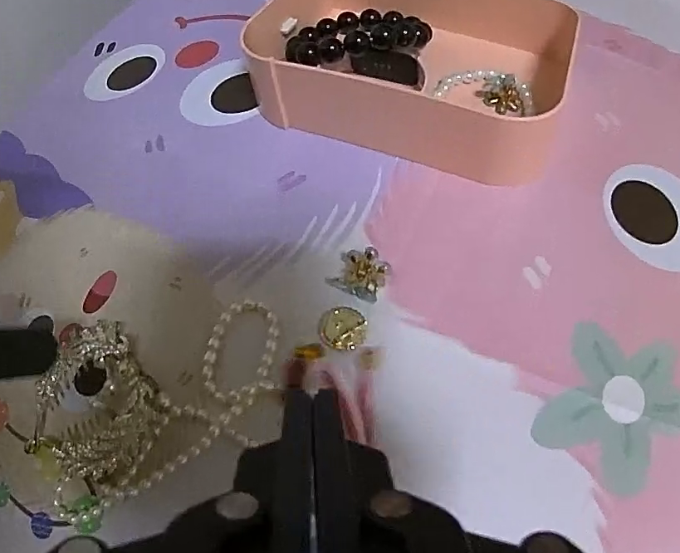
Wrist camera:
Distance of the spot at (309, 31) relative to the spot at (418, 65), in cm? 8.4
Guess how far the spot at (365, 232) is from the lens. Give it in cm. 23.8
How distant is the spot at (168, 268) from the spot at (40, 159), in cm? 15.1
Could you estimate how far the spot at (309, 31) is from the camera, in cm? 30.2
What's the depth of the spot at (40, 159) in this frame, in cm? 29.4
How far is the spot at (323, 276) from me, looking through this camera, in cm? 22.8
